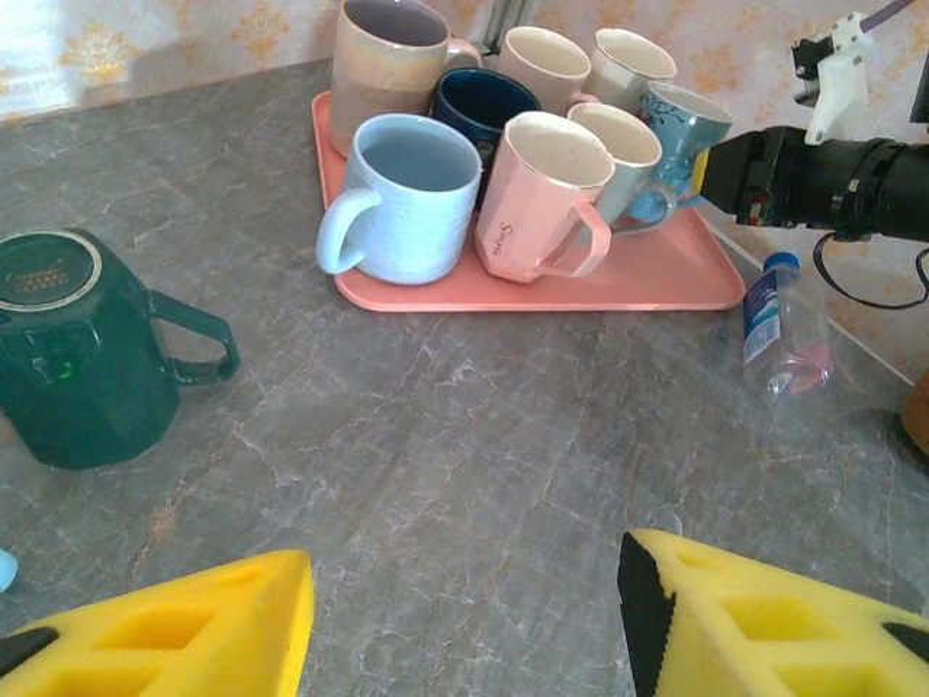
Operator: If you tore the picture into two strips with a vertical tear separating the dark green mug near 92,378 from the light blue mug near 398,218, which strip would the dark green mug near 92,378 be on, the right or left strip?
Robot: left
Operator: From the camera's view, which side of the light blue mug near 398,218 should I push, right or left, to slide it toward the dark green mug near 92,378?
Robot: right
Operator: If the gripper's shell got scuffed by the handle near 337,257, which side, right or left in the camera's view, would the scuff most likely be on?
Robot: left
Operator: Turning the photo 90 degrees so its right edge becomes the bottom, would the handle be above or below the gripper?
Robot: above
